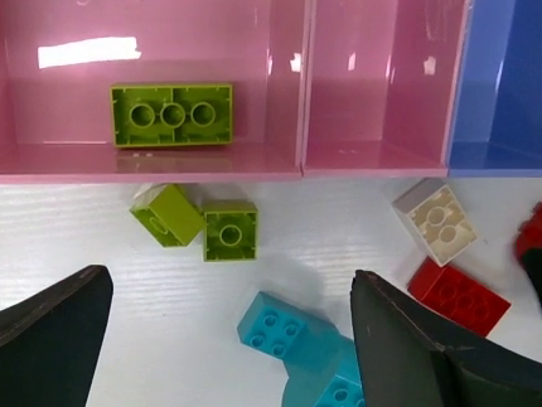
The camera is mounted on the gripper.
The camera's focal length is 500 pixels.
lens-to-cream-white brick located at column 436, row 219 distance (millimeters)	317
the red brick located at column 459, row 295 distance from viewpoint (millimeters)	337
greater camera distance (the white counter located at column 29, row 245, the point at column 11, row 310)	white counter located at column 29, row 245
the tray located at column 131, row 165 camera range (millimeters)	229
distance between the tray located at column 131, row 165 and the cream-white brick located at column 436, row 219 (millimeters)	192
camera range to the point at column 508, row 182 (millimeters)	343
